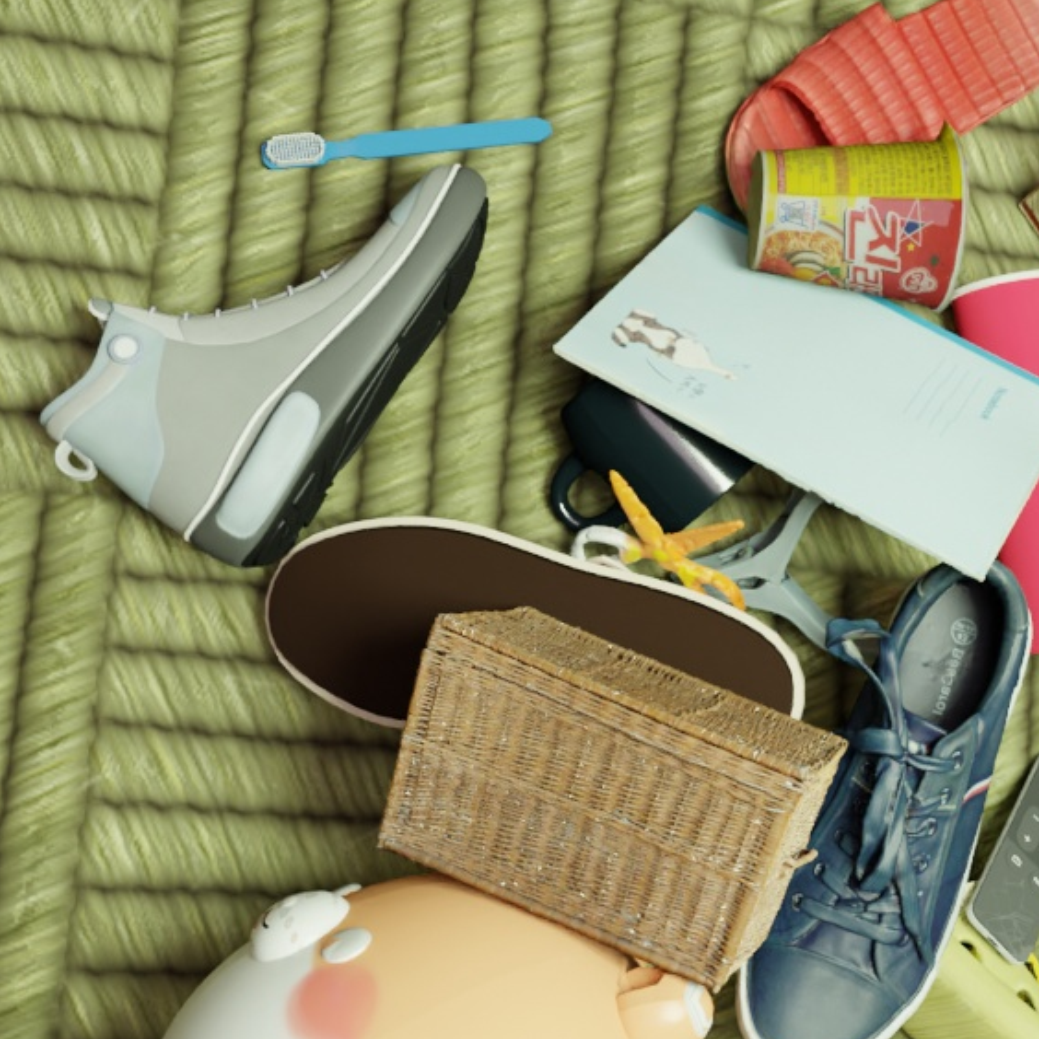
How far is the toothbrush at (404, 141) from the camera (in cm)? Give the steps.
Edge pixels: (259, 152), (552, 130)
Real span parallel to the image plane ≈ 16.8 cm
Apparent span = √((552 - 259)² + (152 - 130)²) = 294 px
Focal length ≈ 1690 px
Distance = focal length · real span / apparent span = 1690 · 16.8 / 294 = 96.6 cm
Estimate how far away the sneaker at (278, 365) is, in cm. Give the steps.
Edge pixels: (458, 164), (196, 548)
Real span parallel to the image plane ≈ 25.2 cm
Apparent span = √((458 - 196)² + (548 - 164)²) = 465 px
Distance = focal length · real span / apparent span = 1690 · 25.2 / 465 = 91.6 cm
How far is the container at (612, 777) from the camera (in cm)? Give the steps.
Edge pixels: (410, 697), (802, 861)
Real span parallel to the image plane ≈ 20.1 cm
Apparent span = √((802 - 410)² + (861 - 697)²) = 425 px
Distance = focal length · real span / apparent span = 1690 · 20.1 / 425 = 79.9 cm
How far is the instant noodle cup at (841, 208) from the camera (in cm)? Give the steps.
Edge pixels: (745, 217), (964, 217)
Real span parallel to the image plane ≈ 12.3 cm
Apparent span = 964 - 745 = 219 px
Distance = focal length · real span / apparent span = 1690 · 12.3 / 219 = 94.9 cm
